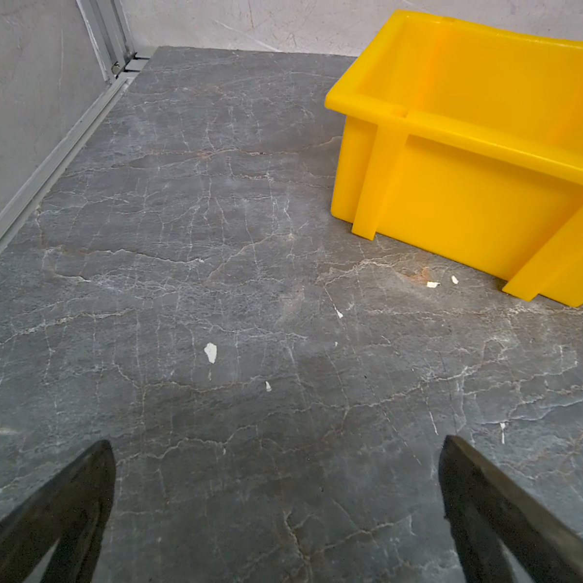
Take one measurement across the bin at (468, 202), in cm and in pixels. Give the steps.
Real size ≈ 13.1 cm
Opposite edges: (494, 276), (536, 37)
Size in pixels = √((536 - 494)² + (276 - 37)²) = 243 px
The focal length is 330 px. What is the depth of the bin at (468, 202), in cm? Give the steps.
Depth = focal length · real size / size in pixels = 330 · 13.1 / 243 = 17.8 cm
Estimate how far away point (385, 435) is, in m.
0.146
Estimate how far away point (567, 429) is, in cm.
14.6
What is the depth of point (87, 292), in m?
0.192
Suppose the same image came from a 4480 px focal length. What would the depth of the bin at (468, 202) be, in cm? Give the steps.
Depth = focal length · real size / size in pixels = 4480 · 13.1 / 243 = 241.5 cm
